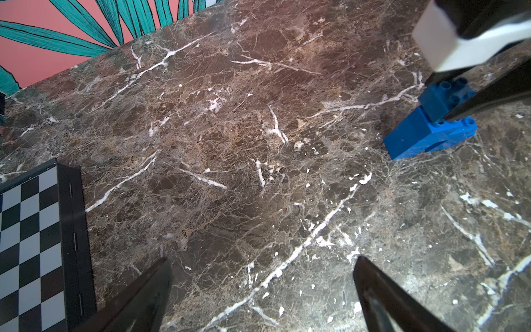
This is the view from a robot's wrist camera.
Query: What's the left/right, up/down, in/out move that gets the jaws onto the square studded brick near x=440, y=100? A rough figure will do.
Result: Roughly 17 centimetres to the right, 6 centimetres up and 12 centimetres forward.
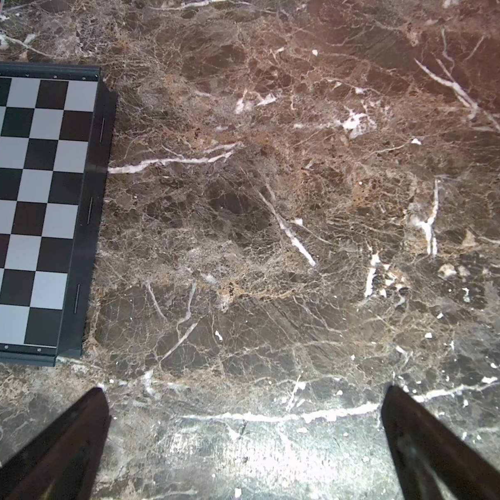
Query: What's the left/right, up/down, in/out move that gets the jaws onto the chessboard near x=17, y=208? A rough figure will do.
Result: Roughly 19 centimetres to the left, 0 centimetres up and 17 centimetres forward.
